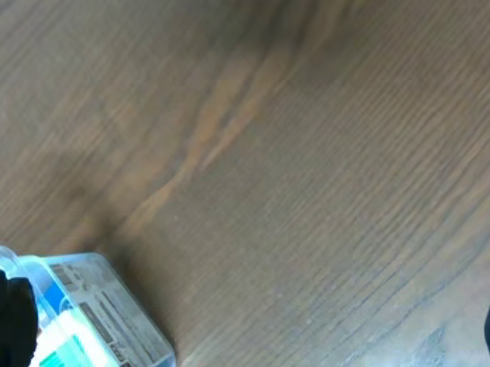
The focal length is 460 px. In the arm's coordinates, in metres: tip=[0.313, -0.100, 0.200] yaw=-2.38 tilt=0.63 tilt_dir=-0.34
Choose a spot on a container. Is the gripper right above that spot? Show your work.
Container: pixel (103, 362)
Going straight down, the gripper lands at: (363, 244)
Offset right in the picture ≈ -0.147 m
Offset up in the picture ≈ -0.070 m
Picture right, in the arm's axes = (cos(yaw), sin(yaw)) = (cos(-2.38), sin(-2.38)) = (-0.724, -0.690)
Picture up, in the arm's axes = (-sin(yaw), cos(yaw)) = (0.690, -0.724)
Move = offset right * picture right + offset up * picture up = -0.147 * (-0.724, -0.690) + (-0.070) * (0.690, -0.724) = (0.058, 0.152) m
New position = tip + move = (0.313, -0.100) + (0.058, 0.152) = (0.371, 0.052) m
Length of the move = sqrt(0.058^2 + 0.152^2) = 0.163 m
Lined up (within 0.02 m)? 0.163 >= 0.02, so no
